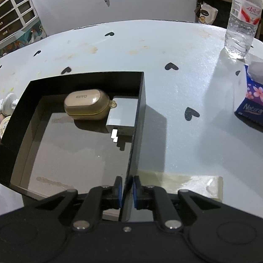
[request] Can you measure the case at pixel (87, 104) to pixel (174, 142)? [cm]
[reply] 12.9 centimeters.
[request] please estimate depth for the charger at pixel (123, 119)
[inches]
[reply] 7.9 inches.
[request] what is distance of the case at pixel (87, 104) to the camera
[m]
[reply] 0.203 meters.
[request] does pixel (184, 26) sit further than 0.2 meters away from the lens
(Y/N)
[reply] Y.
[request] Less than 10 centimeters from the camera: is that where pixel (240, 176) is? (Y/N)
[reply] N.
